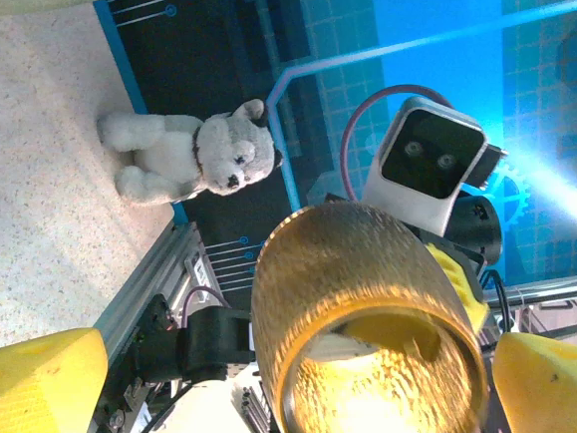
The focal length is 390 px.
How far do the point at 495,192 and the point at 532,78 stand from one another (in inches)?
8.03

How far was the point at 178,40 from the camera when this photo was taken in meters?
0.64

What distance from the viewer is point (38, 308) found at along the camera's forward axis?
366 mm

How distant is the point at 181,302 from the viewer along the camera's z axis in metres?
0.66

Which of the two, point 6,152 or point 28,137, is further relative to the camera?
point 28,137

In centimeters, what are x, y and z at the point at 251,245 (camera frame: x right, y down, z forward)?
(-7.5, 5.9, 79.1)

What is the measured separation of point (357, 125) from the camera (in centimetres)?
68.2

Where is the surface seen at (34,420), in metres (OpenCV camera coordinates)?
(-0.047, 0.037, 0.072)

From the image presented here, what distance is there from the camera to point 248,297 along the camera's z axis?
2.763 feet

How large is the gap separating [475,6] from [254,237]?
21.64 inches

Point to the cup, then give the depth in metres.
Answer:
(362, 301), 0.097 metres

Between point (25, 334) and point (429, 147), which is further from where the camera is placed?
point (25, 334)

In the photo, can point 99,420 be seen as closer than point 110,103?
Yes

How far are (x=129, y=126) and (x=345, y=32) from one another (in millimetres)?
366

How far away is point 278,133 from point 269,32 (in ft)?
0.54

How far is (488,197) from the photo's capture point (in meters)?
0.72

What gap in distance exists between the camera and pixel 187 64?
651mm

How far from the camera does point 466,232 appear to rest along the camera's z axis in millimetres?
275
